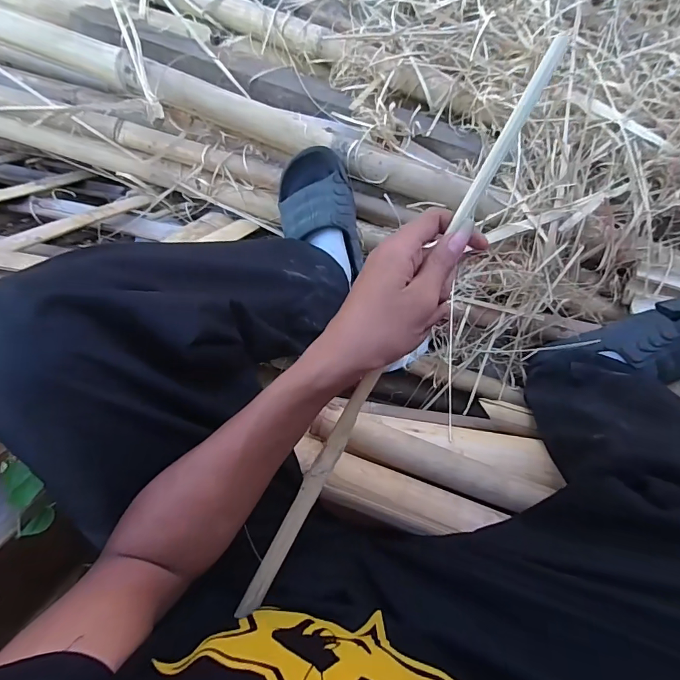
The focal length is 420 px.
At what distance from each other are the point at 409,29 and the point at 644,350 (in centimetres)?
60.5

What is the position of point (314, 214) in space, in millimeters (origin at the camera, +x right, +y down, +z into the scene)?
(-36, -181, 603)

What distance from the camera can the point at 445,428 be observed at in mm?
543

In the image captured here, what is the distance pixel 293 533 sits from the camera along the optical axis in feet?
1.148

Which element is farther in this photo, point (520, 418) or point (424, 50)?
point (424, 50)

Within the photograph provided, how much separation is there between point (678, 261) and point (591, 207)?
182mm

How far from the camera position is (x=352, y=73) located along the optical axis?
685 mm

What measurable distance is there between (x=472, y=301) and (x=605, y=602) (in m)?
0.420

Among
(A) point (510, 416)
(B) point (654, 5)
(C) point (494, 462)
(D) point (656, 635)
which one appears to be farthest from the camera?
(B) point (654, 5)

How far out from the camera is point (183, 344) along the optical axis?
0.956ft

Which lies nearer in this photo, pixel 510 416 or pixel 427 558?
pixel 427 558

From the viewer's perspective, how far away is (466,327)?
0.658m

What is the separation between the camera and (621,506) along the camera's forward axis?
334 mm

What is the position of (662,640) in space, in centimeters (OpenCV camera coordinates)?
(22.7, 21.2, 29.6)

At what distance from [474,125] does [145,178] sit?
537mm

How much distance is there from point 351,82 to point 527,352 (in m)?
0.526

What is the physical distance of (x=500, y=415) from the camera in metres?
0.569

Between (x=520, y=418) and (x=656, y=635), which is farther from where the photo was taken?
(x=520, y=418)

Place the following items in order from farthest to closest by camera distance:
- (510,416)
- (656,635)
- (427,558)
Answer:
(510,416), (427,558), (656,635)

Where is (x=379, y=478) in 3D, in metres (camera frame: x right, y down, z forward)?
(0.042, 0.149, 0.451)

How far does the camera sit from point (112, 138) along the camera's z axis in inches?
25.98

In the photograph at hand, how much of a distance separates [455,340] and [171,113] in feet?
1.906

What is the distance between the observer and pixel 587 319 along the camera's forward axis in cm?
63.8
